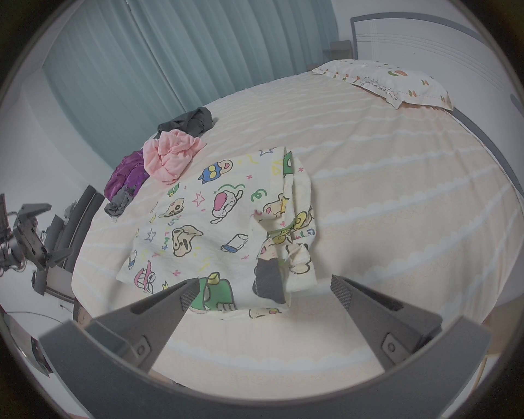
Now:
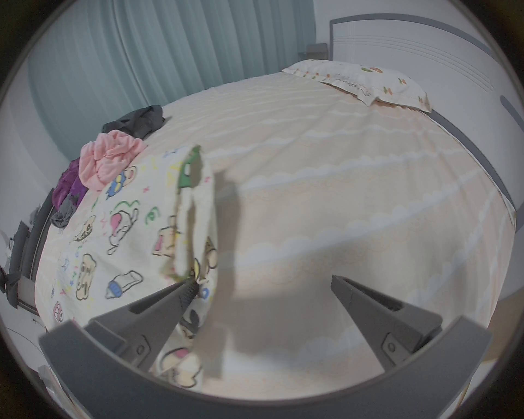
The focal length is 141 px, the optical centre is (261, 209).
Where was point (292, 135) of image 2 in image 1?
[340, 139]
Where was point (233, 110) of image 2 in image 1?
[281, 114]
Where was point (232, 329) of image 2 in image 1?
[323, 264]
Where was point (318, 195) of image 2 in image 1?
[365, 183]
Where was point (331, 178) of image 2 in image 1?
[373, 172]
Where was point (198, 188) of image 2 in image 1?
[296, 174]
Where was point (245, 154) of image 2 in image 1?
[308, 154]
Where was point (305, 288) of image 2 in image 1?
[364, 237]
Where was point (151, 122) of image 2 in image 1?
[202, 123]
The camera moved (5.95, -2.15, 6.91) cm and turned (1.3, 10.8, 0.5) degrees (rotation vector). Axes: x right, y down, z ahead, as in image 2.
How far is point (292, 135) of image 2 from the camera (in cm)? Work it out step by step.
Same point in image 1: (340, 139)
Lens distortion: too large to triangulate
Depth by eye: about 19.6 cm
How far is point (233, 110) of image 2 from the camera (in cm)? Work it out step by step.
Same point in image 1: (281, 114)
Lens distortion: too large to triangulate
Depth by eye: about 31.8 cm
